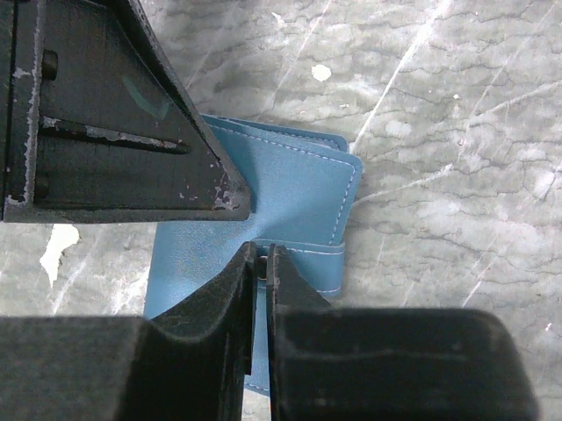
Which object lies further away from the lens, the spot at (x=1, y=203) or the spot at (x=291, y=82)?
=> spot at (x=291, y=82)
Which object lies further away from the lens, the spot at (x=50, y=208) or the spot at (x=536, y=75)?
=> spot at (x=536, y=75)
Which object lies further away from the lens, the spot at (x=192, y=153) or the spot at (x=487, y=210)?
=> spot at (x=487, y=210)
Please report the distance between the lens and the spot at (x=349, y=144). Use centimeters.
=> 16
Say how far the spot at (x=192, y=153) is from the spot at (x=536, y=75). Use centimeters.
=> 14
